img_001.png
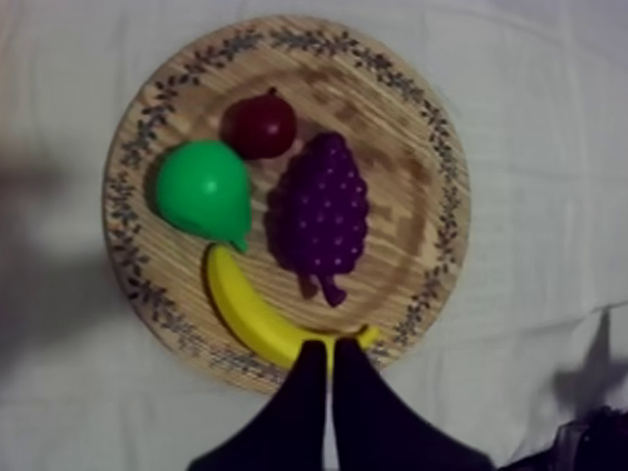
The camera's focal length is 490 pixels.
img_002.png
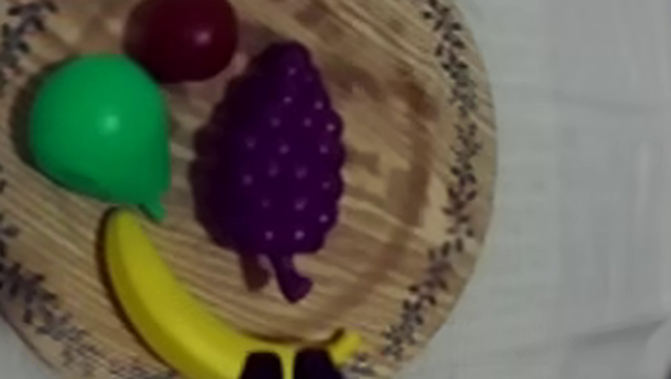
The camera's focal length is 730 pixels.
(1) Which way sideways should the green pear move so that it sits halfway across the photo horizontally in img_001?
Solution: Right
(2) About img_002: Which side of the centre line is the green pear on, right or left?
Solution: Left
